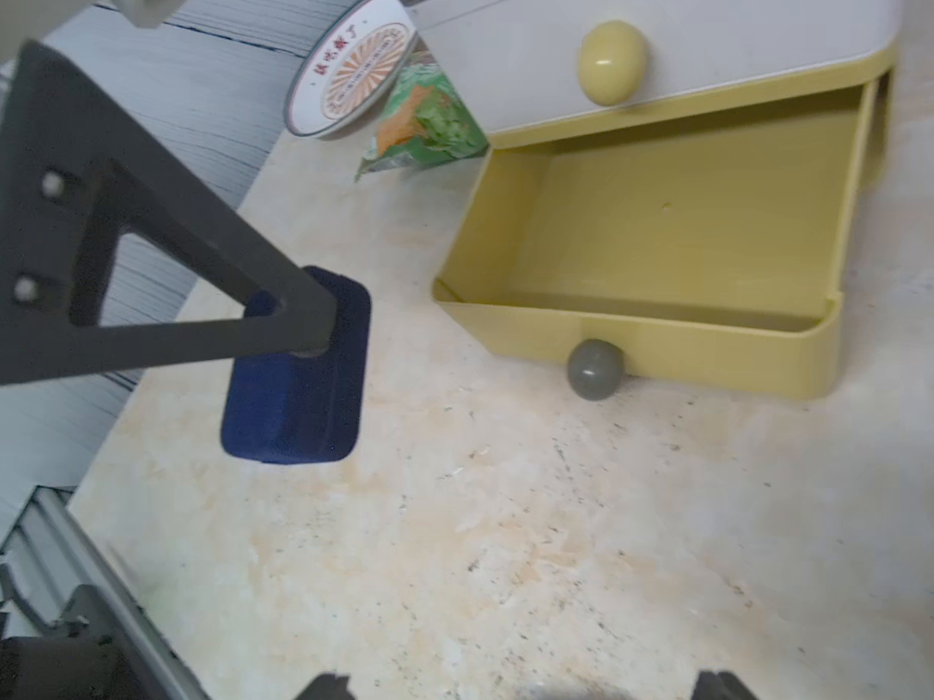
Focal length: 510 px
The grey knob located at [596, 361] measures 2.7 cm across.
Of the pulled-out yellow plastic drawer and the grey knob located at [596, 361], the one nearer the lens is the grey knob.
